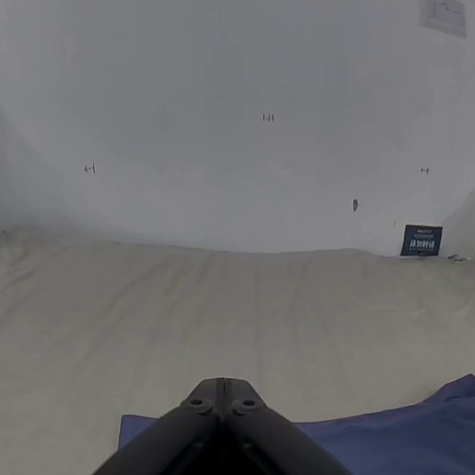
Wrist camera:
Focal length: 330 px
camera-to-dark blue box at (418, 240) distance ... 1177 mm.
